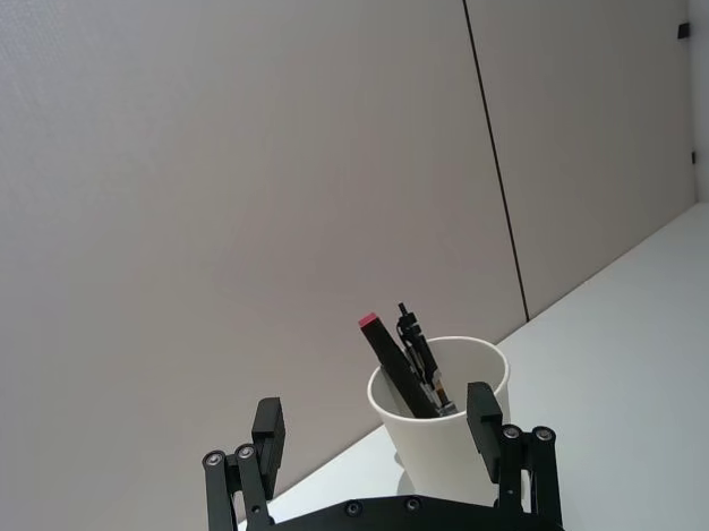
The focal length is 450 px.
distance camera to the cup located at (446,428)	242 millimetres
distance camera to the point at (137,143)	296 millimetres
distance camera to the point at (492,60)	442 millimetres
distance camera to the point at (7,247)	267 millimetres
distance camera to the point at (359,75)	372 millimetres
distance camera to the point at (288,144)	349 millimetres
